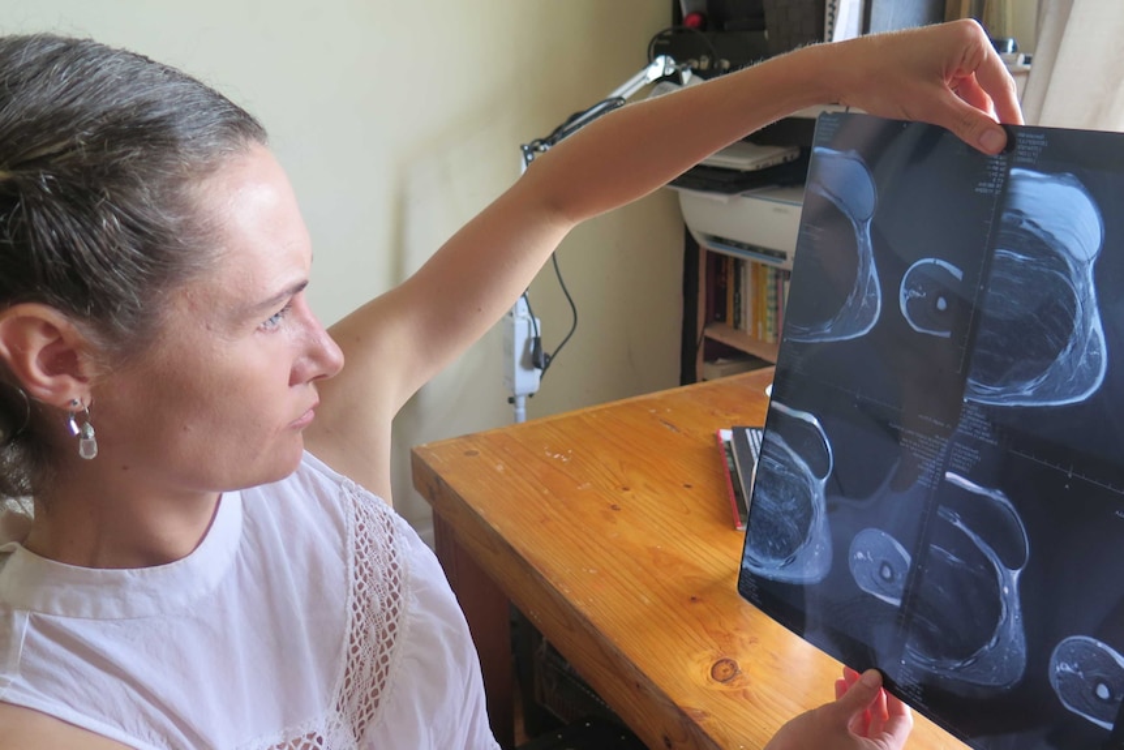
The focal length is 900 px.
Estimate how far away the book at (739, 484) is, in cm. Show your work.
Edge pixels: (753, 427), (737, 530)
Physical size ≈ 13.6 cm
Apparent size = √((753 − 737)² + (530 − 427)²) = 104 px
Distance = focal length × physical size / apparent size = 900 × 13.6 / 104 = 117.7 cm
